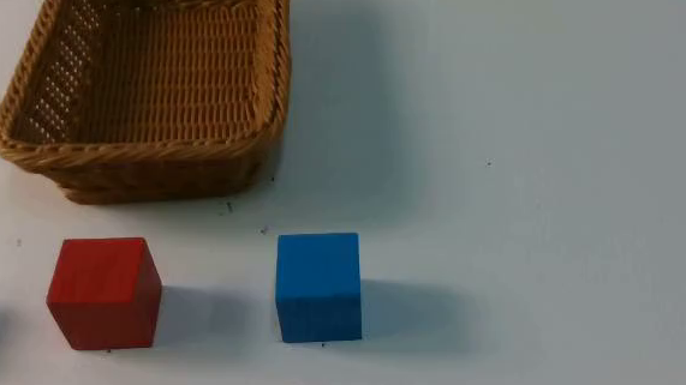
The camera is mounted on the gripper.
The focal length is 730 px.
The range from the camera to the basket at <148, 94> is 62.7 centimeters.
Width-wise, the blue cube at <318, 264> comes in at 4.9 centimeters.
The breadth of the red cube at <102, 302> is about 6.9 centimeters.
